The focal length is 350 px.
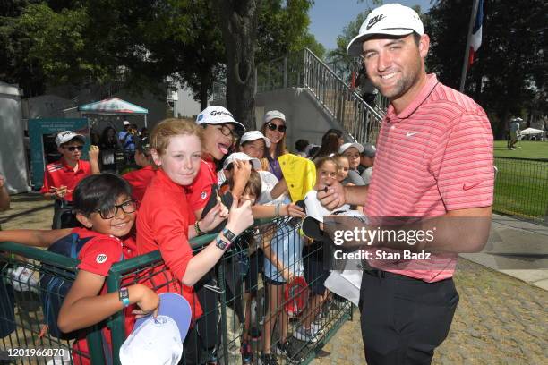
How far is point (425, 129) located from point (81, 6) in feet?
73.0

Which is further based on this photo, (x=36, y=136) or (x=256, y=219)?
(x=36, y=136)

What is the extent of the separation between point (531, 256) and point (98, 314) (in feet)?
21.8

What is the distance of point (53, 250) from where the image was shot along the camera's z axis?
204 centimetres

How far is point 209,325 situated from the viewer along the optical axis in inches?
88.7

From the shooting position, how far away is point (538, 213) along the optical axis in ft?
27.8

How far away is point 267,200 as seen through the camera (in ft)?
11.8

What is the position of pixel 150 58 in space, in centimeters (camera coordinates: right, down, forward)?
(-828, -834, 2370)

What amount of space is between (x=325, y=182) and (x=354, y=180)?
6.68 feet

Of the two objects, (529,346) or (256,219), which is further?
(529,346)

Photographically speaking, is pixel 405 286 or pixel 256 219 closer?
pixel 405 286

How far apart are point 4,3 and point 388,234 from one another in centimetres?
3218

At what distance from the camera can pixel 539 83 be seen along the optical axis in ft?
113

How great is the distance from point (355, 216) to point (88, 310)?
53.4 inches

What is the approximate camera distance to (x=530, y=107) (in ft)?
130

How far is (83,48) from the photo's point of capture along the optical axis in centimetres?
1798

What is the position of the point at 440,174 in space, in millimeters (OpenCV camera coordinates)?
(702, -32, 1481)

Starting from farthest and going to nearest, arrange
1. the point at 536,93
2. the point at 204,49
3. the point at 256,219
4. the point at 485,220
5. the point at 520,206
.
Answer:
1. the point at 536,93
2. the point at 204,49
3. the point at 520,206
4. the point at 256,219
5. the point at 485,220

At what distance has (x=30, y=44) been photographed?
76.6ft

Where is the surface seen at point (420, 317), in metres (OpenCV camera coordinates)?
(0.68, 0.63, 1.65)

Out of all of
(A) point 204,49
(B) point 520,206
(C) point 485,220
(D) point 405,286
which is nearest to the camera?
(C) point 485,220

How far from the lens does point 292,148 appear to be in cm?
1316

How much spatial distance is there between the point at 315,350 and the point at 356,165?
105 inches
